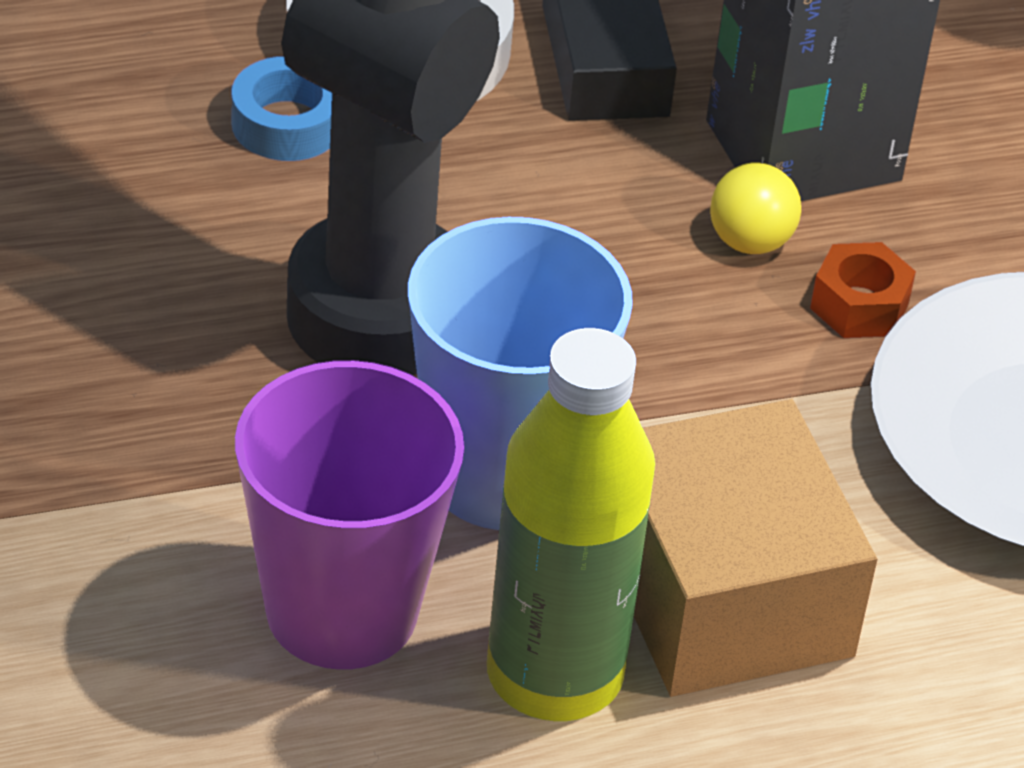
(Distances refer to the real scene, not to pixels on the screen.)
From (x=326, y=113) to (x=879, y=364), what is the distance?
0.28 meters

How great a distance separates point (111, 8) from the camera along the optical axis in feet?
4.91

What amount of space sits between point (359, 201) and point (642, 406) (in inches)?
6.02

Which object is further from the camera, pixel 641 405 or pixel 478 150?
pixel 478 150

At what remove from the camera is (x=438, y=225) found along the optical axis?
53.50 inches

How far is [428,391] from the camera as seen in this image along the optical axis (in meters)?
1.20

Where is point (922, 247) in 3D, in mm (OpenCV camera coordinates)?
(184, -61, 1418)

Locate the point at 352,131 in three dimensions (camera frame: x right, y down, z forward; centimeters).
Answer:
(-6.3, -10.0, 126.1)

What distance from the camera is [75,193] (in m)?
1.41

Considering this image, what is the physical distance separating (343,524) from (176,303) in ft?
0.79

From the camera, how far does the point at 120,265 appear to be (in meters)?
1.38

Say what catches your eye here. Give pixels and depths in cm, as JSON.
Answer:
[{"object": "cup", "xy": [504, 321], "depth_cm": 128.9}, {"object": "nut", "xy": [864, 273], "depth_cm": 139.1}]

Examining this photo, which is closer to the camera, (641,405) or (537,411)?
(537,411)

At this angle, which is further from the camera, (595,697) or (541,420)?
(595,697)

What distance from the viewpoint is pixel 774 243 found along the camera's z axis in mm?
1390

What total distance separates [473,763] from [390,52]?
274mm

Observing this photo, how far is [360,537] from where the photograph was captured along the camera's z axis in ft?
3.79

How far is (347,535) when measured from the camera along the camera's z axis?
1.15 meters
